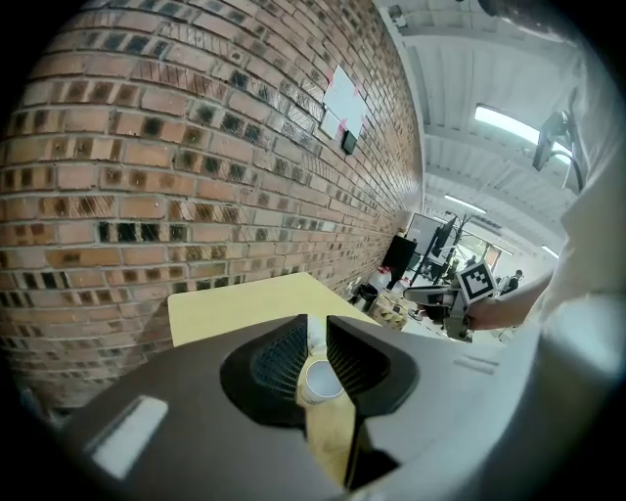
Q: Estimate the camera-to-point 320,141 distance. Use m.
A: 0.50m.
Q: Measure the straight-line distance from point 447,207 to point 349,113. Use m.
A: 4.32m.
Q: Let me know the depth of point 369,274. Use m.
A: 2.09m.
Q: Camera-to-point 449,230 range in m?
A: 1.75m.
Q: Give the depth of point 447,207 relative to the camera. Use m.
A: 3.14m.
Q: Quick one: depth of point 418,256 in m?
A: 2.89m.
